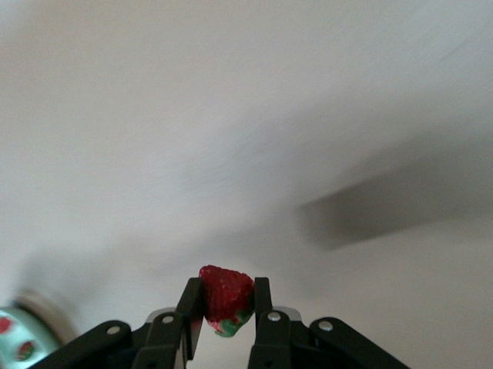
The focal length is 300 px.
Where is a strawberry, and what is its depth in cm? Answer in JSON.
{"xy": [226, 300], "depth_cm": 14.6}
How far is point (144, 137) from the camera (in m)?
0.24
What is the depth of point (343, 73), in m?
0.16
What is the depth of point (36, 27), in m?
0.25
